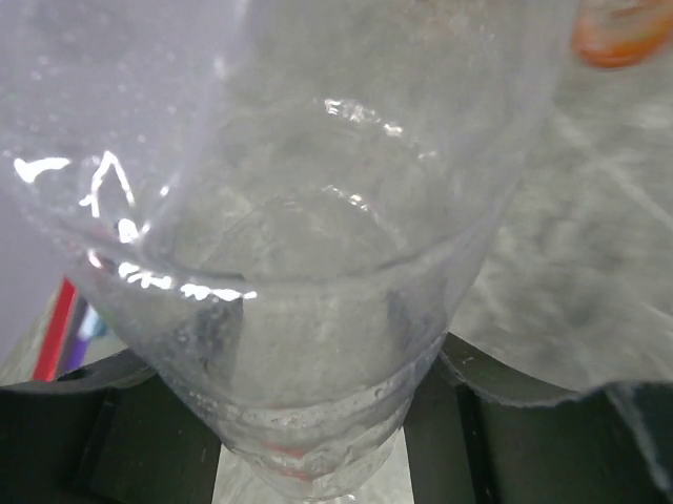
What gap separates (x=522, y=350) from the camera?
0.244m

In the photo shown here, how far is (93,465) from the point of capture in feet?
0.200

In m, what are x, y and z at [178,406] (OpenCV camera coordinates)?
(-0.034, 0.033, 0.088)

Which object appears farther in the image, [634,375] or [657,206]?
[657,206]

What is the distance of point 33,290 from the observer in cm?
58.0

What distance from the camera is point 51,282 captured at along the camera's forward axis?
0.591m

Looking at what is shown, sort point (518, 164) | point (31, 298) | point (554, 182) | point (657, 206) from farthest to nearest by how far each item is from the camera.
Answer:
point (31, 298) → point (518, 164) → point (554, 182) → point (657, 206)

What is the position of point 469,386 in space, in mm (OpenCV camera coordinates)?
(23, 23, 71)

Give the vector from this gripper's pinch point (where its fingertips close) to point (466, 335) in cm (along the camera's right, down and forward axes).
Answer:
(9.0, 3.4, 11.5)

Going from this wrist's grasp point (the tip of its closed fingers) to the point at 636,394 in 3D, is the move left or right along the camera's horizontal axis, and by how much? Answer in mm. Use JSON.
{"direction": "right", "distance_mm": 32}

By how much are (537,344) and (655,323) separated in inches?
2.31

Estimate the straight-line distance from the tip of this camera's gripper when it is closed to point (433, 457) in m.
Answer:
0.071

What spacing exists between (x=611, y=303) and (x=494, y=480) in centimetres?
21.2

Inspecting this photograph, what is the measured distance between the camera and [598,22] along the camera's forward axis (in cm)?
24.6

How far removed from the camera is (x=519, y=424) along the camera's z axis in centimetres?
4.9

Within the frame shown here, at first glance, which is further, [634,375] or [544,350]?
[544,350]

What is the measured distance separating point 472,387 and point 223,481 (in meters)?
0.315

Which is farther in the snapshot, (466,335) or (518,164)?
(518,164)

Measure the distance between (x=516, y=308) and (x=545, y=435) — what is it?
0.224 m

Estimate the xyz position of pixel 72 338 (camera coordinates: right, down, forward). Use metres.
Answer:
(-0.270, 0.086, 0.418)

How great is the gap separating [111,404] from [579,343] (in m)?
0.242

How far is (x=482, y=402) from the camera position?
6.1cm

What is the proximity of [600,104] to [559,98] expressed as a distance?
2.7 centimetres

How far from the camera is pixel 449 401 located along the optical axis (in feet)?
0.254

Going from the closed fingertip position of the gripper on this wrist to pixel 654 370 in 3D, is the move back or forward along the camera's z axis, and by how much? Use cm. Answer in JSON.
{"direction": "forward", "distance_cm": 6.0}

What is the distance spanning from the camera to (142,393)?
0.231 feet

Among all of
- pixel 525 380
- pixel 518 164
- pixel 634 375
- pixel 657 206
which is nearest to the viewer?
pixel 525 380
